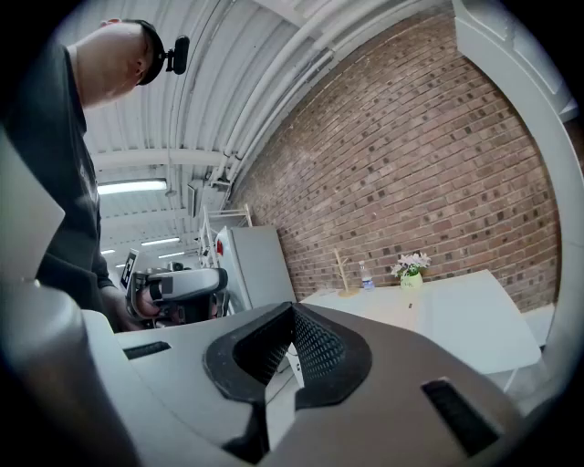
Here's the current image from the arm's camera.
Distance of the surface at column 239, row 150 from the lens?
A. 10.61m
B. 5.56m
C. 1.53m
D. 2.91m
C

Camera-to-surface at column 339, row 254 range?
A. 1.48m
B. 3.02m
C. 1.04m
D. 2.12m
C

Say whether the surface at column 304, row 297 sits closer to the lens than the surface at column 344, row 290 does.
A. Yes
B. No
B

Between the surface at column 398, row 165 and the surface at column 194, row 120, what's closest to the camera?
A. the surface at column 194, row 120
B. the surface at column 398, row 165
B

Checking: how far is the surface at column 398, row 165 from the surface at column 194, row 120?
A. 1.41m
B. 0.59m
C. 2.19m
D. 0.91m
C

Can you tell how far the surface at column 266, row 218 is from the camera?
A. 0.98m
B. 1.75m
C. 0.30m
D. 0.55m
B

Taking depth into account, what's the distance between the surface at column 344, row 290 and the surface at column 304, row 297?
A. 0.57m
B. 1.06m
A

